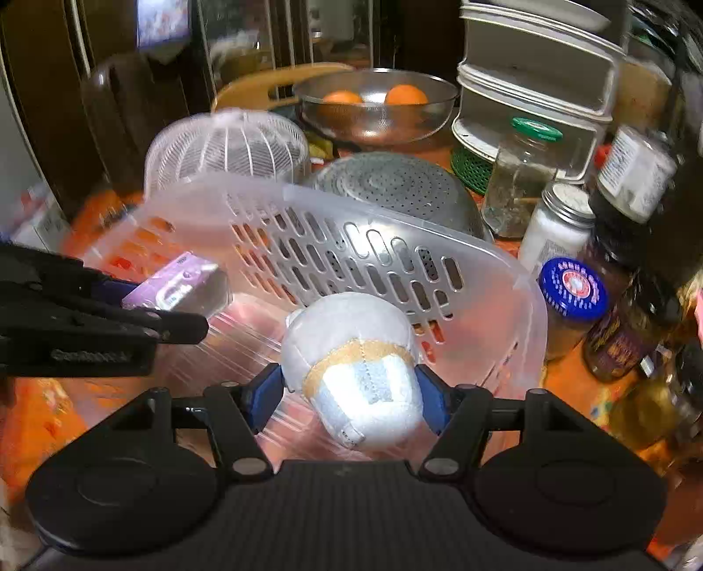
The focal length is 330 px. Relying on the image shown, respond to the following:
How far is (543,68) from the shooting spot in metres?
0.27

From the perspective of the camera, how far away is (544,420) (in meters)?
0.07

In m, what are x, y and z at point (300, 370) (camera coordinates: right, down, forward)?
(-0.020, 0.031, 0.130)

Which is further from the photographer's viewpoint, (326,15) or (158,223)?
(326,15)

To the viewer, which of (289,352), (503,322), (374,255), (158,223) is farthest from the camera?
(158,223)

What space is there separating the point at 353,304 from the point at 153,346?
0.284ft

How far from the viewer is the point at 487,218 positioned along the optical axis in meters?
0.38

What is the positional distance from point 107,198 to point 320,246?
0.57 meters

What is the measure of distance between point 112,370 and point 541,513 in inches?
5.19

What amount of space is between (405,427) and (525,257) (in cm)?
28.0

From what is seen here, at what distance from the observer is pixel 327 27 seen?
1215 millimetres

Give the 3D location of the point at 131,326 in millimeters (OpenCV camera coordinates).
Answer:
(-87, 13, 109)

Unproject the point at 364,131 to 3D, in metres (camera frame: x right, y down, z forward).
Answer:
(0.026, -0.270, 0.497)

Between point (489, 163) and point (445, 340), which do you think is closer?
point (445, 340)

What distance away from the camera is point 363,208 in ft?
0.65

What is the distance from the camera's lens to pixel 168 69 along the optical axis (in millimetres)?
681

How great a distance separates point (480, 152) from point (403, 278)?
0.29 m

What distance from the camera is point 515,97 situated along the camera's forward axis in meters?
0.30

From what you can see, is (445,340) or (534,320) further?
(445,340)

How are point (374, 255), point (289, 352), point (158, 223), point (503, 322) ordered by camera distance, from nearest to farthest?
point (289, 352) < point (503, 322) < point (374, 255) < point (158, 223)

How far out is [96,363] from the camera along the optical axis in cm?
8.8

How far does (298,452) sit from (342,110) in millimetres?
493

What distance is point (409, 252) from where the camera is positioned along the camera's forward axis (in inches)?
7.80
